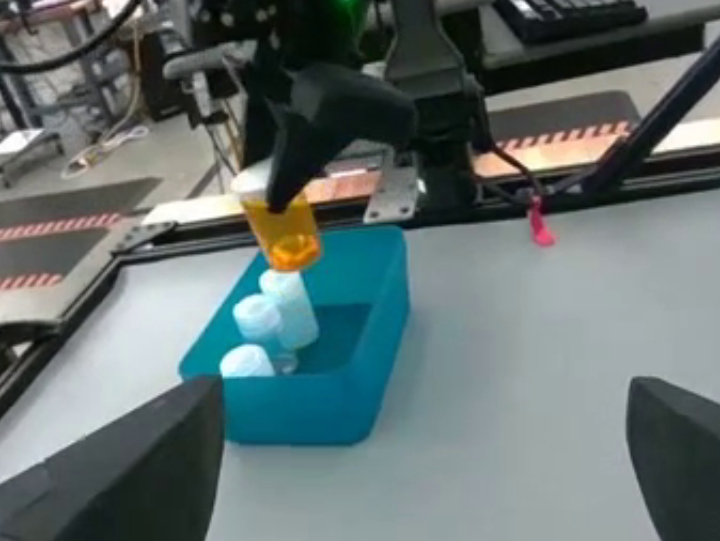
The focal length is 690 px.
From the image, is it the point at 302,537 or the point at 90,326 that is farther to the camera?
the point at 90,326

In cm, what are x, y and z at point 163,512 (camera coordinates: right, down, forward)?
(-2.4, 2.9, 8.2)

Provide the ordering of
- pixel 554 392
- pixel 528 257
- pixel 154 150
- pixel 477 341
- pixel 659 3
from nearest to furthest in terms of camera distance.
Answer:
1. pixel 554 392
2. pixel 477 341
3. pixel 528 257
4. pixel 659 3
5. pixel 154 150

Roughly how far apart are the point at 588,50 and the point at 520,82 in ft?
0.305

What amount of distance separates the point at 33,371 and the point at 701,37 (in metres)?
0.878

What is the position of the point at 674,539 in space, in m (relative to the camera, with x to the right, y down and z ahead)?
(0.042, 0.036, 0.092)

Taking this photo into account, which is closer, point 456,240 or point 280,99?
point 280,99

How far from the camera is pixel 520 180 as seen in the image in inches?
26.32

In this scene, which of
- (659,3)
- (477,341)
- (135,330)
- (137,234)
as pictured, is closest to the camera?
(477,341)

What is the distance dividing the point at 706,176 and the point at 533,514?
1.260 ft

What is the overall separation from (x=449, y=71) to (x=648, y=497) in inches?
21.14

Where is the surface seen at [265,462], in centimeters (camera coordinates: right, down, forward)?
(-6.2, 12.6, 45.2)

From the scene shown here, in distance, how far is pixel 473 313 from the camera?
536mm

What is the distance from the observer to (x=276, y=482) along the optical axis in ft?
1.425

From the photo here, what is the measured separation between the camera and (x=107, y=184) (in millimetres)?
3649

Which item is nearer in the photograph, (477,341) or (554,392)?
(554,392)

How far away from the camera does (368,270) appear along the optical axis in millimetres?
568

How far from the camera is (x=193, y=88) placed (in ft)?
3.362

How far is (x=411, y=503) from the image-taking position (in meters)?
0.394

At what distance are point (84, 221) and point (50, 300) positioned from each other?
2.344ft

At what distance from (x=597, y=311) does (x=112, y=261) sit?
20.25 inches

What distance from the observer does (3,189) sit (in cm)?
401.0

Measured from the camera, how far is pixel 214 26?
1.207 ft
